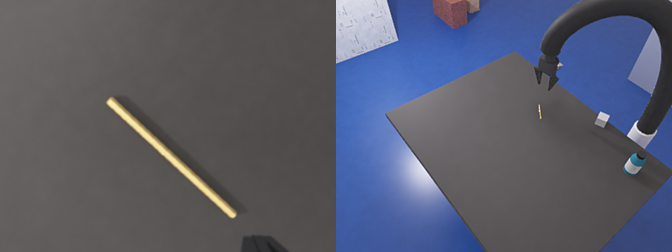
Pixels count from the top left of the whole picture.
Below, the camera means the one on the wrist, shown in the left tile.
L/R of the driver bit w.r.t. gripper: right
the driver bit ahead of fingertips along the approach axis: 10.3 centimeters
